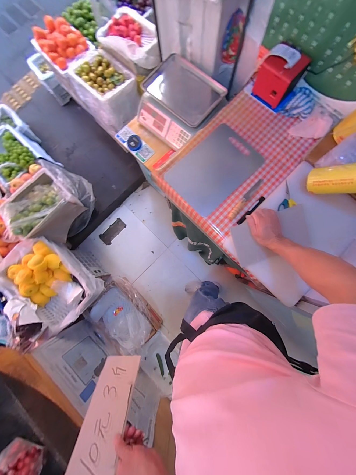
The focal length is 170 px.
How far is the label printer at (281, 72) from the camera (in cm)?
61.9
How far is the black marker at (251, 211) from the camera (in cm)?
61.4
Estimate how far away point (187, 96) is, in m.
0.75
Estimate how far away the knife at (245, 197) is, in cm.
62.3
